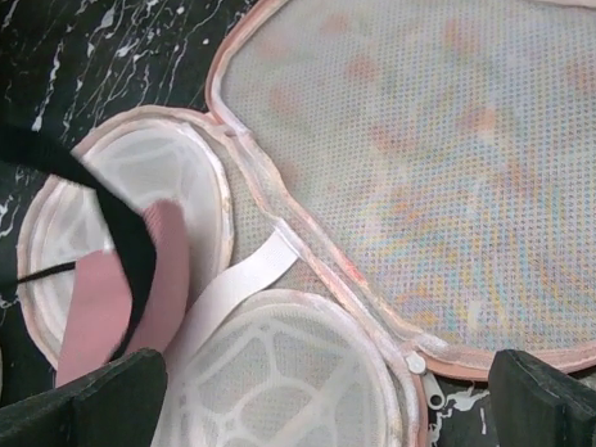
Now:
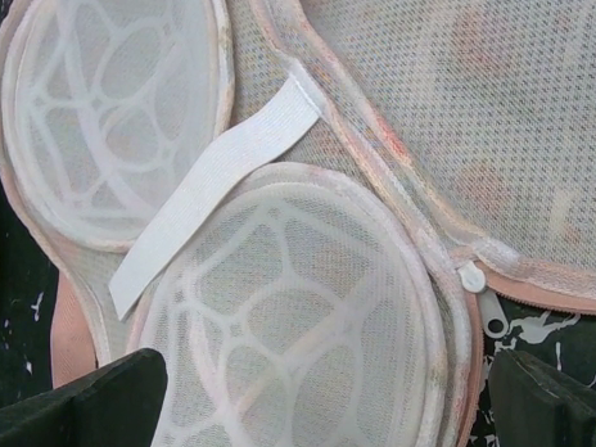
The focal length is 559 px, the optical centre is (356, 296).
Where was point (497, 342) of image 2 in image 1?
[438, 412]
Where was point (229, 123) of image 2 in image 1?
[229, 264]
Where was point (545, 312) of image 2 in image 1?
[470, 386]
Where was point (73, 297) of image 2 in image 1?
hidden
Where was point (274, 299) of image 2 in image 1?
[262, 396]
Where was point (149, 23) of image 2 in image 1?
[161, 194]
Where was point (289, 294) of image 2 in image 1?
[275, 391]
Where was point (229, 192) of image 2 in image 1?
[228, 314]
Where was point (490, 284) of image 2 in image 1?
[429, 367]
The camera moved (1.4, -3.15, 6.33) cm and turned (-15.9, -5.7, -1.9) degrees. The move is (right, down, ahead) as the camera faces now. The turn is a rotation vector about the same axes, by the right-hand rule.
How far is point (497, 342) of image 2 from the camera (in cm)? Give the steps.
In image 1: (438, 412)
Lens distortion: small
With the camera's turn undone = (438, 412) rotated by (15.9, 5.7, 1.9) degrees = (493, 259)
Disparity in y = 259 − 342 = -83 px
Pixels from centre = 259 − 296 = -37 px
Depth = (focal length × move down − pixels from centre × move ahead) ÷ disparity = (559 × (-3.15) − (-37) × 6.33) ÷ (-83) = (-1760.85 − (-234.21)) ÷ (-83) = -1526.64 ÷ (-83) = 18.4 cm
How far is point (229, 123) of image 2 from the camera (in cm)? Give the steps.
In image 1: (229, 264)
Lens distortion: small
With the camera's turn undone = (229, 264) rotated by (15.9, 5.7, 1.9) degrees = (285, 100)
Disparity in x = 285 − 229 = 56 px
Pixels from centre = 285 − 356 = -71 px
Depth = (focal length × move right − pixels from centre × move ahead) ÷ disparity = (559 × 1.4 − (-71) × 6.33) ÷ 56 = (782.6 − (-449.43)) ÷ 56 = 1232.03 ÷ 56 = 22.0 cm
